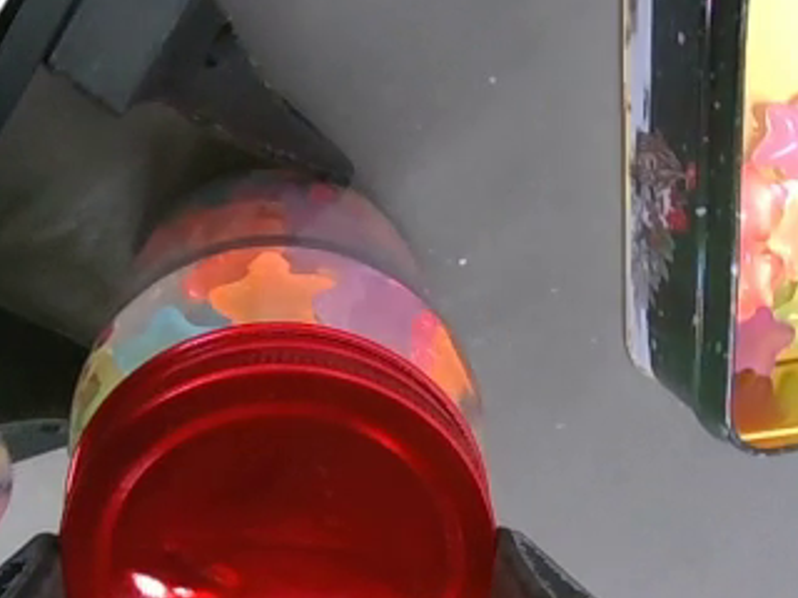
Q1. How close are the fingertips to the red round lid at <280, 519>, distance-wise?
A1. 0.011 m

